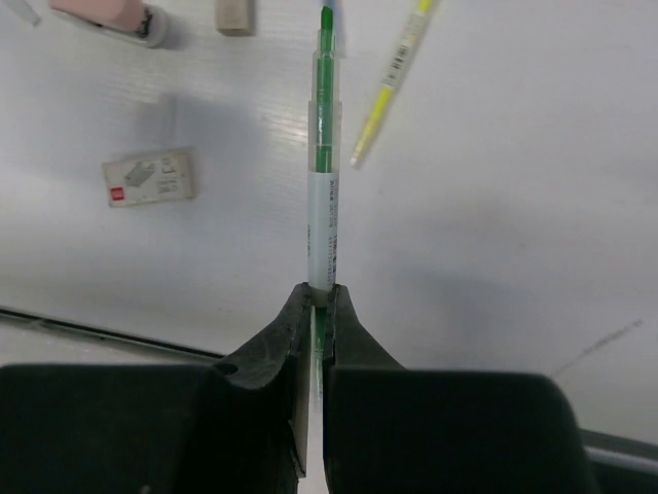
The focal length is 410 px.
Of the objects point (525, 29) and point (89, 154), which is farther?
point (89, 154)

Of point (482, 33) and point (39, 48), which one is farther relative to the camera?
point (39, 48)

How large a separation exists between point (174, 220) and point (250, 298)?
76mm

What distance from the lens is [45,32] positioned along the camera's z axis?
269 millimetres

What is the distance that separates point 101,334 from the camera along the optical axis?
30.3cm

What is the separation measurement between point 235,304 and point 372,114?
0.160m

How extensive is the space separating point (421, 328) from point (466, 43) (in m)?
0.186

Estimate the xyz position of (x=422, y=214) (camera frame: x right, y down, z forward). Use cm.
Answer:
(5.5, -1.9, 26.7)

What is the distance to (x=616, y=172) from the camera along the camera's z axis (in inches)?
9.90

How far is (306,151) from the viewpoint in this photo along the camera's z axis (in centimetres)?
26.7

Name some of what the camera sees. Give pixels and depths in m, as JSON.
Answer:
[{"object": "thin white-and-green pen", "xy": [324, 175], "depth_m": 0.124}, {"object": "yellow-green pen", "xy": [391, 83], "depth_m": 0.250}]

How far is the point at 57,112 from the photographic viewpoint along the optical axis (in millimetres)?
277

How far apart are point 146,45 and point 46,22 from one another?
0.073 meters

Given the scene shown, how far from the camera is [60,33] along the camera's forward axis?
0.881ft

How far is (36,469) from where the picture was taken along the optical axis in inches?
1.14

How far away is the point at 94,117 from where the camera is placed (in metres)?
0.276

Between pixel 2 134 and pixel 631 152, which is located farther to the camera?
pixel 2 134

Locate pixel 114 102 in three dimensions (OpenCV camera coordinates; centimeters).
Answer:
(-15.2, -9.7, 27.3)
